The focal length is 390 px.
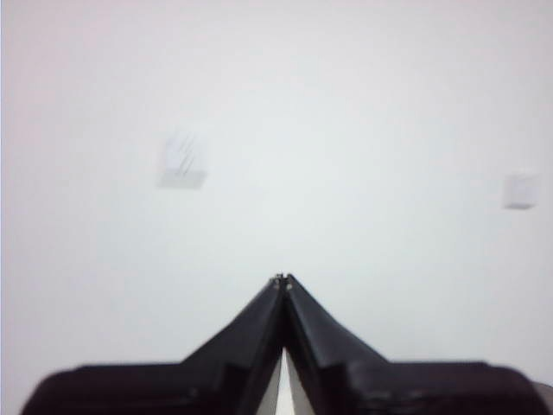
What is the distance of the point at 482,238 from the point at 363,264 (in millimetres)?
282

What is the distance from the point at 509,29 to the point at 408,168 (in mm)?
393

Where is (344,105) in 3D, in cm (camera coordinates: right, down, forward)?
(12.7, -21.3, 81.7)

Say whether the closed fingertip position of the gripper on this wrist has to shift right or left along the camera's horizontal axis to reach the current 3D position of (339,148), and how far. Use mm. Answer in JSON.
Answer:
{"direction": "right", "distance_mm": 115}

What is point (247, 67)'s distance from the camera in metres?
0.78

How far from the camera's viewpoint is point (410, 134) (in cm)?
84.5

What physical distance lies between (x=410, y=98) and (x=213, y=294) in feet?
1.90

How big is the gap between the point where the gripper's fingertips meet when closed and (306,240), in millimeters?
680

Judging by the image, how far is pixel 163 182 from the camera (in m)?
0.74

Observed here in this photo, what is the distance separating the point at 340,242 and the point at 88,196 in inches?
19.30

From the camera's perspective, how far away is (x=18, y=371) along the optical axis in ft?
2.25

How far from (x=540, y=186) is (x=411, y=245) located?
333mm

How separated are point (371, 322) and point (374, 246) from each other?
0.16 metres

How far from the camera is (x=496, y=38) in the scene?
87.4 cm

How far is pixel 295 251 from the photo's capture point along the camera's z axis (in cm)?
79.5

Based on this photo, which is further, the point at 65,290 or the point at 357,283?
the point at 357,283

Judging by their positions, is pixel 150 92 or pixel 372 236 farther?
pixel 372 236

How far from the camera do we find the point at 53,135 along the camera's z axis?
705 mm

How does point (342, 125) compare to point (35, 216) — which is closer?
point (35, 216)

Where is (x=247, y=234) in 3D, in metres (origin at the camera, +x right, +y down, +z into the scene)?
(-0.070, 0.052, 0.772)

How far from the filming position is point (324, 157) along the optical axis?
0.81m

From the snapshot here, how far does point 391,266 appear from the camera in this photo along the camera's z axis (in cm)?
83.9

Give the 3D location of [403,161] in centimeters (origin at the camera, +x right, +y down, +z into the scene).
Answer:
(25.7, -10.1, 84.3)

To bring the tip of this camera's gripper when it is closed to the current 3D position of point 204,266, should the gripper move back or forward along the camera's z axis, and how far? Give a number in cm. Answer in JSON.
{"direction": "forward", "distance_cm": 62.9}

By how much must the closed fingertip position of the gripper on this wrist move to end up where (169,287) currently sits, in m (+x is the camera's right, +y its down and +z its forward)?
(-0.214, 0.119, 0.615)
